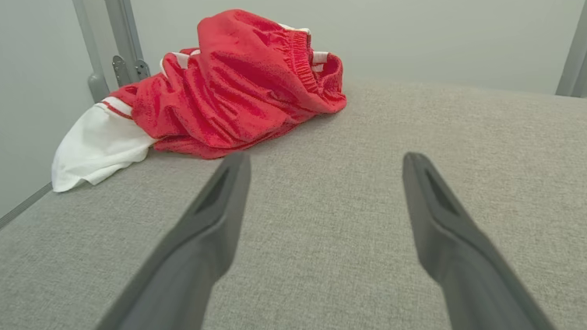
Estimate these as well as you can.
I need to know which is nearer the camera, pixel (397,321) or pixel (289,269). Of pixel (397,321) and pixel (289,269), nearest the camera position is pixel (397,321).
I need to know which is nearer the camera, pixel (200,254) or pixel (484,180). Of pixel (200,254) and pixel (484,180), nearest the camera position is pixel (200,254).
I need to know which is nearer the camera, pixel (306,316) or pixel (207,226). Of pixel (306,316) and pixel (207,226), nearest the camera position is pixel (207,226).
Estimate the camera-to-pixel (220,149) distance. Measured from the camera, pixel (220,149) is 345 mm away.
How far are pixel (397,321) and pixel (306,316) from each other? In the real scene, pixel (397,321) and pixel (306,316) are separated by 51 mm, point to point.
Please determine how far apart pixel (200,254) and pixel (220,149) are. Pixel (220,149) lies at a distance from pixel (200,254) of about 274 mm.
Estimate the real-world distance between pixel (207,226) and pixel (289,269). The 3D distance between pixel (207,226) and pixel (289,269) comes to 175 mm.
